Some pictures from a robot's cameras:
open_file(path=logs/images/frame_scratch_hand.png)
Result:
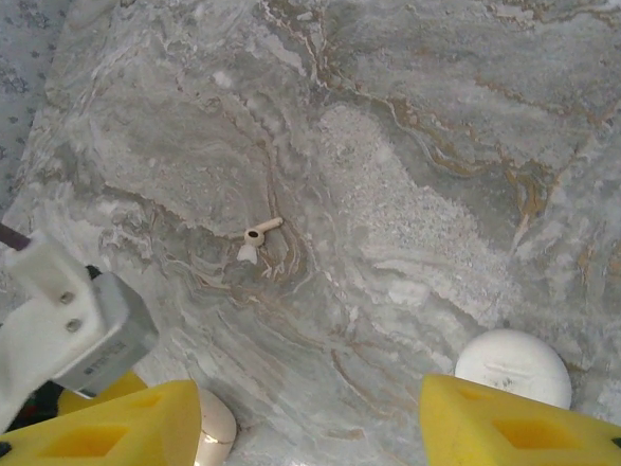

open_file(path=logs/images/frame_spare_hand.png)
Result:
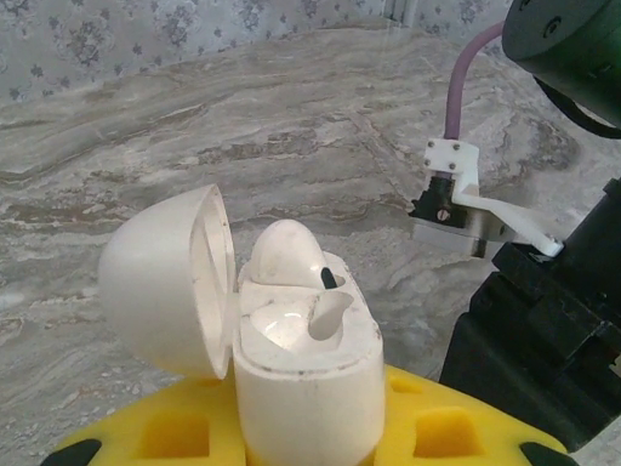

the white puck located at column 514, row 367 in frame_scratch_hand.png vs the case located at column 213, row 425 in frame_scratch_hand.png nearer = the white puck
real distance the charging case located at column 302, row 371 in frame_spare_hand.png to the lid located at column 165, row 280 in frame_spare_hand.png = 2.0 cm
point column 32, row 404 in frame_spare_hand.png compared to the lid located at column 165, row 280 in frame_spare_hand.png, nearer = the lid located at column 165, row 280 in frame_spare_hand.png
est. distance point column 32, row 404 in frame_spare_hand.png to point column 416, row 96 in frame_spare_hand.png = 47.8 cm
